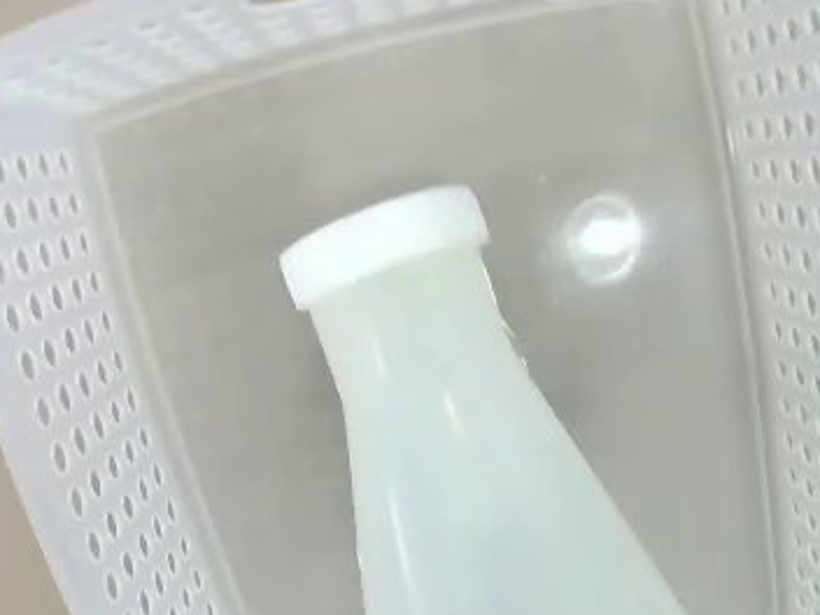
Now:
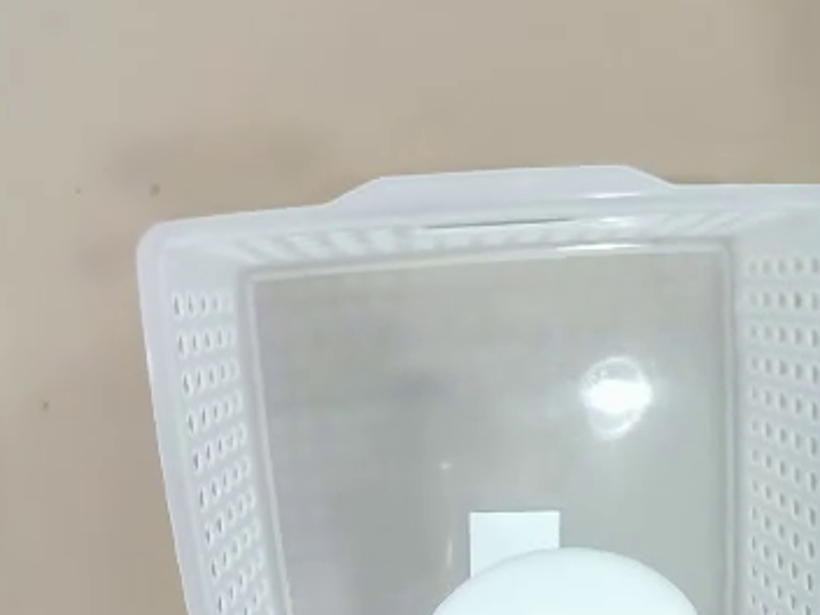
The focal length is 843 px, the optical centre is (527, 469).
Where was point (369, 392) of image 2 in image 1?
[257, 242]
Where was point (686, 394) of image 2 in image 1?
[665, 186]
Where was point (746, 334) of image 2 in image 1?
[732, 98]
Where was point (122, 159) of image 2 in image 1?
out of view
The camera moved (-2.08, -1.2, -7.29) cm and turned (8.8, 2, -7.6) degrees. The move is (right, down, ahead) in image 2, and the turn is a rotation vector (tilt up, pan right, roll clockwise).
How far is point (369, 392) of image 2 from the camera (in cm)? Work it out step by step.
Match in image 1: (257, 242)
Lens distortion: too large to triangulate
Estimated depth ≈ 30.9 cm
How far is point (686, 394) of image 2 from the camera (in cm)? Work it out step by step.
Match in image 1: (665, 186)
Lens distortion: too large to triangulate
Estimated depth ≈ 32.1 cm
